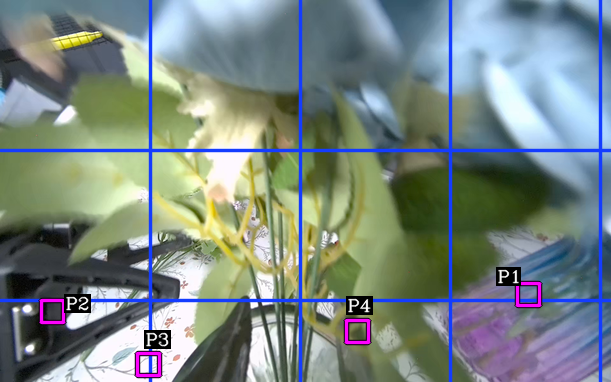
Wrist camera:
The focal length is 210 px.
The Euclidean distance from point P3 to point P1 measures 16.8 inches.
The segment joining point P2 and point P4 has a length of 6.3 inches.
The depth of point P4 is 2.8 inches.
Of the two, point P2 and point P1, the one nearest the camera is point P2.
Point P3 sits 10.7 inches from the camera.
